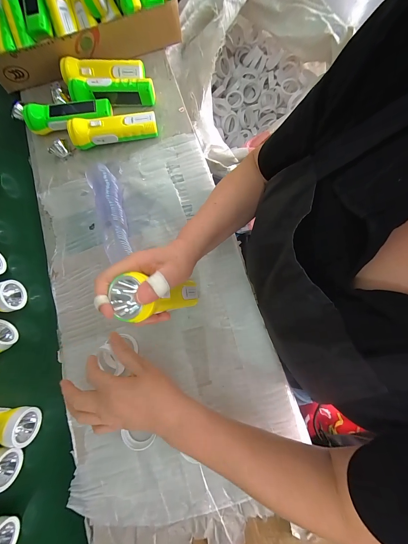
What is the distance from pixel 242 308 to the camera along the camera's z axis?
391 millimetres

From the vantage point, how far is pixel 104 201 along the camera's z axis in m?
0.41

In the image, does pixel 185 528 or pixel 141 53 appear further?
pixel 141 53

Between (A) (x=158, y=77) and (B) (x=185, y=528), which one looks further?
(A) (x=158, y=77)

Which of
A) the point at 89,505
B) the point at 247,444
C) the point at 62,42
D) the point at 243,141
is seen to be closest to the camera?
the point at 247,444

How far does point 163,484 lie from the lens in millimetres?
339

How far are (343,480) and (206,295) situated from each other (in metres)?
0.27

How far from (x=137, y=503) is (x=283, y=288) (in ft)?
1.22

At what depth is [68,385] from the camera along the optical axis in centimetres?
29.9

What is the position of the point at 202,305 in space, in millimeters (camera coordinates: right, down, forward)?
(-3, 56, 397)

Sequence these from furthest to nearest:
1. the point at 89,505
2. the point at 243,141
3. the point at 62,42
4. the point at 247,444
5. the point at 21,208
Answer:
1. the point at 243,141
2. the point at 21,208
3. the point at 62,42
4. the point at 89,505
5. the point at 247,444

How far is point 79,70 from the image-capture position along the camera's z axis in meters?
0.40

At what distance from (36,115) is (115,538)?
665 millimetres

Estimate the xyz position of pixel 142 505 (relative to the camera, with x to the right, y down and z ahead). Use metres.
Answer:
(-0.089, 0.333, 0.332)

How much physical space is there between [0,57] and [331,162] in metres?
0.53

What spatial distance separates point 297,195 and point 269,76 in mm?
646

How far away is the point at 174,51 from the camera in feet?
1.67

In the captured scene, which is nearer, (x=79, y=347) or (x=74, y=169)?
(x=79, y=347)

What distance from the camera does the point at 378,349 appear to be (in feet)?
0.58

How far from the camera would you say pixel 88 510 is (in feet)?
1.07

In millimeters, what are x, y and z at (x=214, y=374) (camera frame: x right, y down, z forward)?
(16, 160, 369)

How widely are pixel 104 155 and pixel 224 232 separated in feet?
0.95

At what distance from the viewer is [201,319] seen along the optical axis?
0.39 metres
